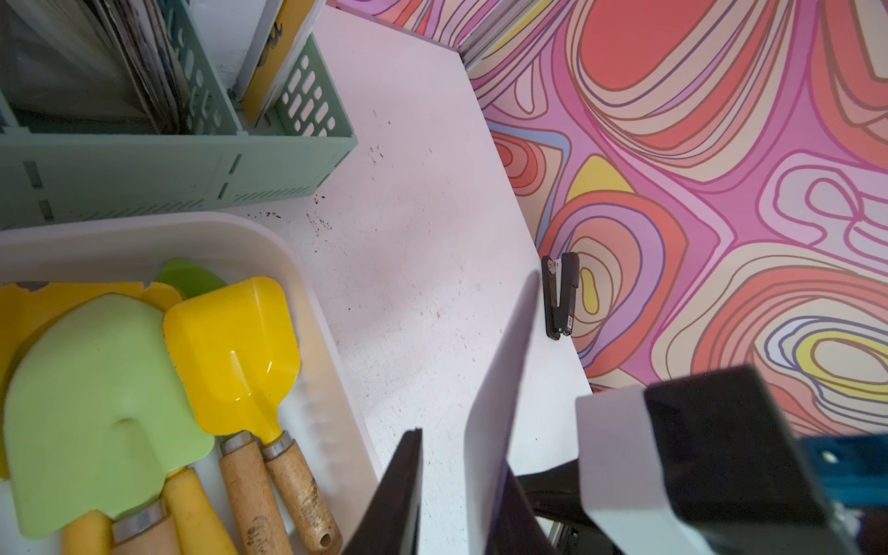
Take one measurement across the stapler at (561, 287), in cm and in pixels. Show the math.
Physical size ≈ 14.3 cm
Edges: (560, 257), (563, 334)
Size in the image = √((563 − 560)² + (334 − 257)²) = 77 px
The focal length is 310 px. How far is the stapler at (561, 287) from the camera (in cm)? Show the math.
Depth = focal length × physical size / size in the image = 310 × 14.3 / 77 = 57.6 cm
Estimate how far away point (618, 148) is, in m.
0.542
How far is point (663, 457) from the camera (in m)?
0.077
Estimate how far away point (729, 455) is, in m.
0.070
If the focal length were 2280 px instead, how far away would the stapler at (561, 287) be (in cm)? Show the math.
Depth = focal length × physical size / size in the image = 2280 × 14.3 / 77 = 423.4 cm
